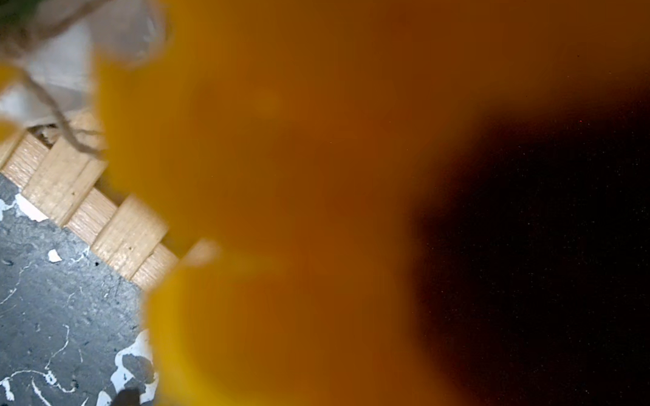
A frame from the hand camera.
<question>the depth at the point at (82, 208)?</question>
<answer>Approx. 139mm</answer>
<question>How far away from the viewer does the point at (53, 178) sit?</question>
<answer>Approx. 132mm</answer>
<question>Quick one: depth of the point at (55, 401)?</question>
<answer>Approx. 175mm</answer>
